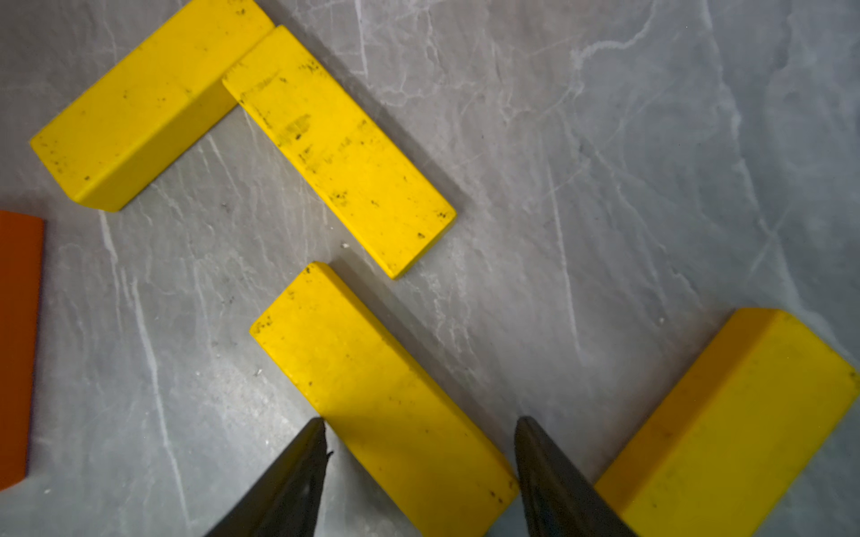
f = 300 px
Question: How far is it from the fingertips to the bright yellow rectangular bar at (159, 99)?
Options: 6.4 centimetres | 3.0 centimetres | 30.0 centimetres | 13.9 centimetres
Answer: 13.9 centimetres

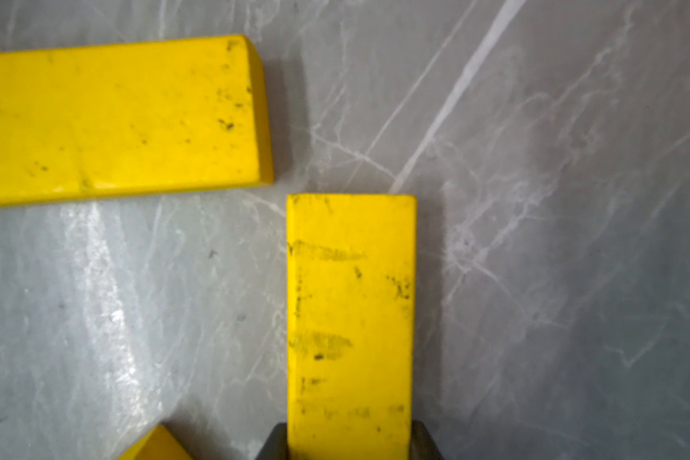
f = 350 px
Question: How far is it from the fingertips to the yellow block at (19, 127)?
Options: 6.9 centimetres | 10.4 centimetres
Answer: 10.4 centimetres

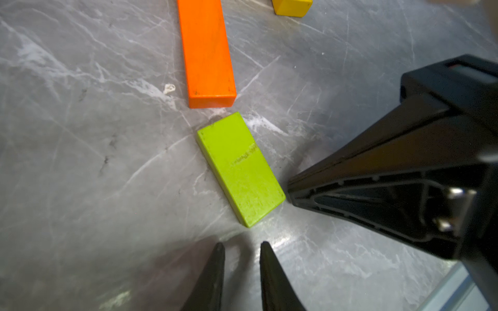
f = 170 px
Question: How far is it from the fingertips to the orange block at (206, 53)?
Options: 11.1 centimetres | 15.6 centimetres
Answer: 11.1 centimetres

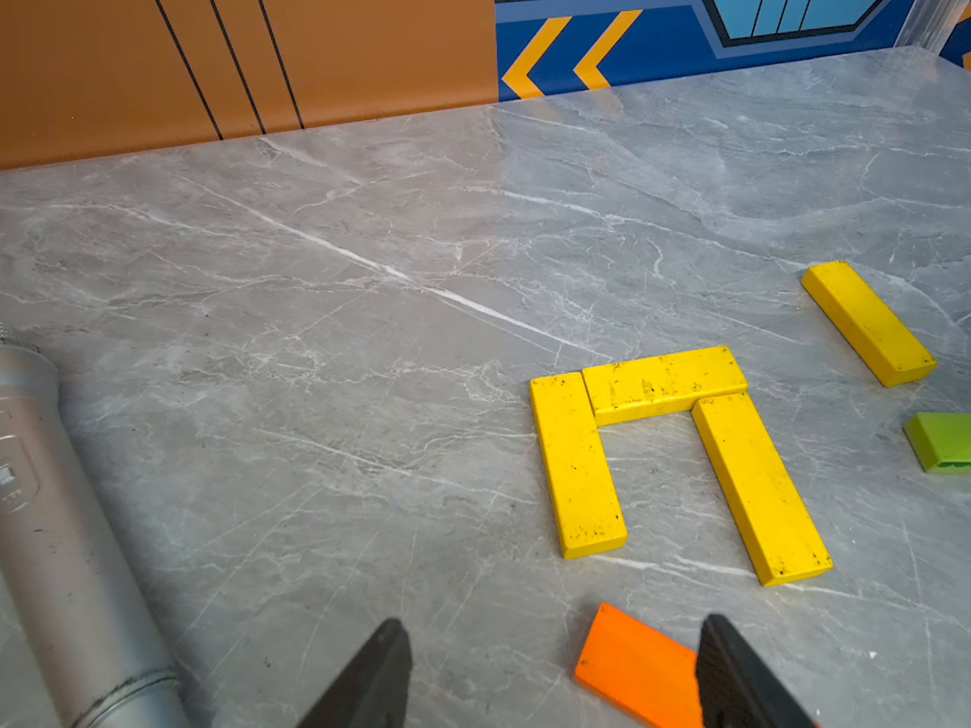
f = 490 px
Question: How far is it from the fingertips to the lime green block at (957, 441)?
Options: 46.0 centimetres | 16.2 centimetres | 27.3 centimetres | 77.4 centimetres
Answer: 27.3 centimetres

